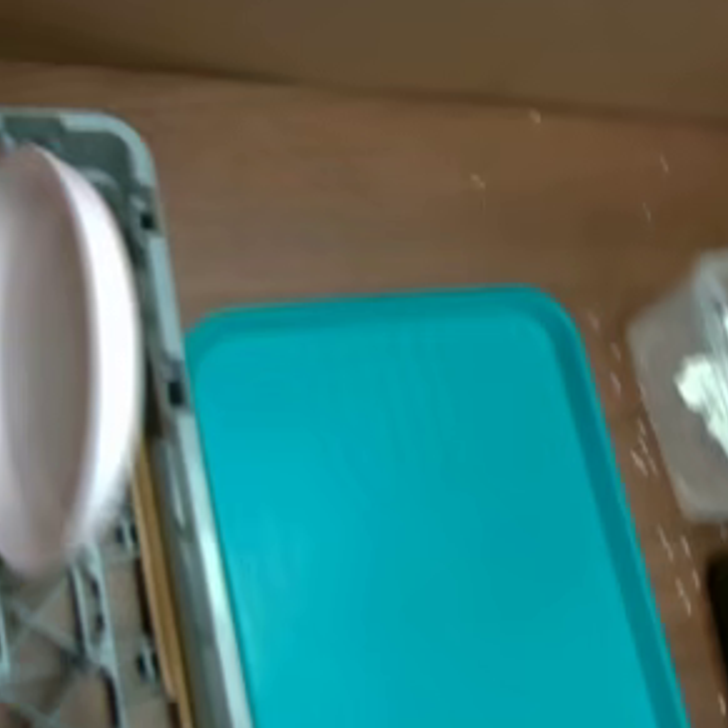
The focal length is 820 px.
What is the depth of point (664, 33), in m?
0.597
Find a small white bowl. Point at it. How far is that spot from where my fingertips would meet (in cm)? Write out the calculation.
Where the fingertips would meet: at (374, 722), depth ~ 9.5 cm
Small white bowl: at (48, 366), depth ~ 33.5 cm
Forward = object depth - fingertip depth = 33.5 - 9.5 = 24.0 cm
Right of the fingertips ~ -13.7 cm
Down from the fingertips ~ -6.2 cm
Distance = sqrt(forward**2 + right**2 + down**2) = sqrt(24.0**2 + (-13.7)**2 + (-6.2)**2) = 28.3 cm
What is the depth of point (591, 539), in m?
0.588
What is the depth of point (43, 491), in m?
0.335
